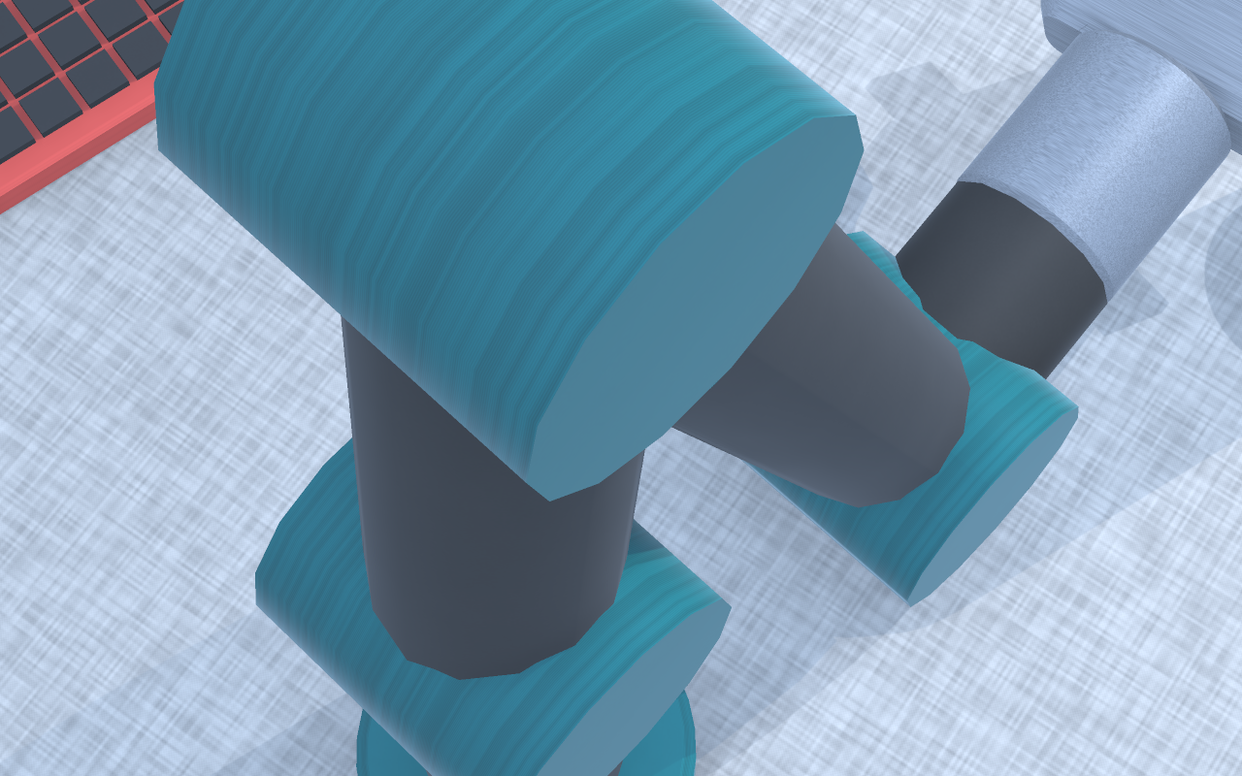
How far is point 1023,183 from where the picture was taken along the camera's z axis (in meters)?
0.678

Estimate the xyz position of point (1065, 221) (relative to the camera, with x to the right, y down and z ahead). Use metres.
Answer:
(0.132, -0.049, 0.673)

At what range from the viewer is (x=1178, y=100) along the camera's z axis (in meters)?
0.682

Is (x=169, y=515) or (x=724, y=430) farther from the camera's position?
(x=169, y=515)

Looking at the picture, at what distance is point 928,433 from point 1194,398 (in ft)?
0.613

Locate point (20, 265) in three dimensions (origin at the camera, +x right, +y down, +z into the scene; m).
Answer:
(-0.207, -0.042, 0.784)

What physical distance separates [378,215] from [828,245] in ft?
0.499

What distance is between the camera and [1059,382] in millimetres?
761

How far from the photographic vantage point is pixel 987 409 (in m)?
0.650

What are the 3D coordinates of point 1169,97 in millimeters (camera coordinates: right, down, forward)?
(164, -87, 681)

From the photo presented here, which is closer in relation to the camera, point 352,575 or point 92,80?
point 352,575

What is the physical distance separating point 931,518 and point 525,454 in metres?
0.321

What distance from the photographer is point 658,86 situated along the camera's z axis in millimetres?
332

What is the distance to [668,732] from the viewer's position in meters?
0.683

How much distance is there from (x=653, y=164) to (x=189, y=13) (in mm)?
78

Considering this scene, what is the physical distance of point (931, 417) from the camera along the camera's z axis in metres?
0.600

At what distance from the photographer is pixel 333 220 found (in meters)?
0.345

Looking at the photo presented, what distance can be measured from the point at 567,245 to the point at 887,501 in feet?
1.120

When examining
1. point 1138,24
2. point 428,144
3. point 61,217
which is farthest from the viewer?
point 61,217

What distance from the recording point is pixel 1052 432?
2.181 feet

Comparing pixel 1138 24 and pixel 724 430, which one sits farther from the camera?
pixel 1138 24

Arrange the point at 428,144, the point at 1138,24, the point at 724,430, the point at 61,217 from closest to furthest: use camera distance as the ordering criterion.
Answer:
1. the point at 428,144
2. the point at 724,430
3. the point at 1138,24
4. the point at 61,217

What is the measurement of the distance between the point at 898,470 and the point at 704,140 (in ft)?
0.978
